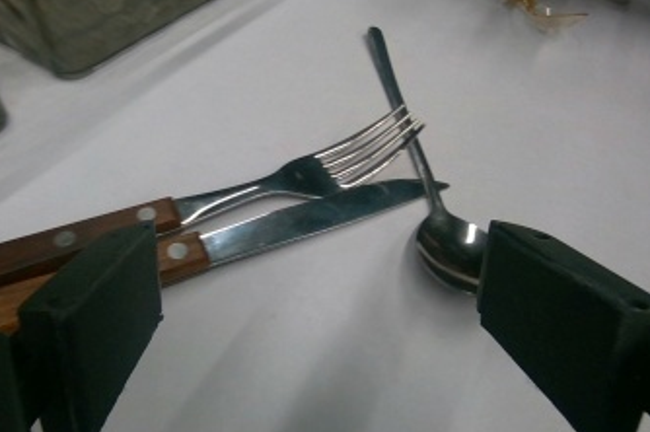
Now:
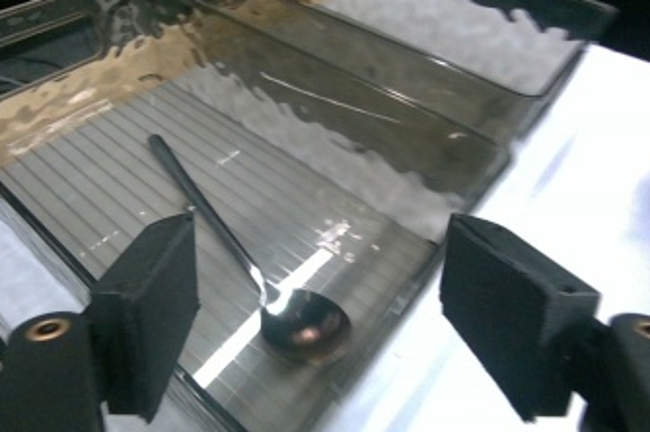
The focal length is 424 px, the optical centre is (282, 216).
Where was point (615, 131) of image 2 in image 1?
out of view
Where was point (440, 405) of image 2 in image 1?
[227, 49]
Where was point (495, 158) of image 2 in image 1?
out of view
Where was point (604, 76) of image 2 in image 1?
out of view
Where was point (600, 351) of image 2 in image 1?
on the gripper
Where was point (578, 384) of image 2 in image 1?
on the gripper
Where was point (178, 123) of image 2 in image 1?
out of view
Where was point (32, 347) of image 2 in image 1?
on the gripper
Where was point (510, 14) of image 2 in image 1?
out of view
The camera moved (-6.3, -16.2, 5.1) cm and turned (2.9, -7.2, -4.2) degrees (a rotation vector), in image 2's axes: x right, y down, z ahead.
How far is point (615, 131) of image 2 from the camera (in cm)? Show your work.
In image 1: out of view, so can't triangulate
Depth by eye ≈ 31.3 cm
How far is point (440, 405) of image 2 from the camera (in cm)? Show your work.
In image 1: (227, 49)
Lens distortion: small
Corrected for the turn = (227, 49) rotated by (-2.9, 7.2, 4.2) degrees = (292, 73)
Parallax in y = 73 − 405 = -332 px
Pixels from centre = 73 − 216 = -143 px
Depth = (focal length × move down − pixels from centre × move ahead) / parallax = (424 × (-16.2) − (-143) × 5.1) / (-332) = (-6868.8 − (-729.3)) / (-332) = -6139.5 / (-332) = 18.5 cm
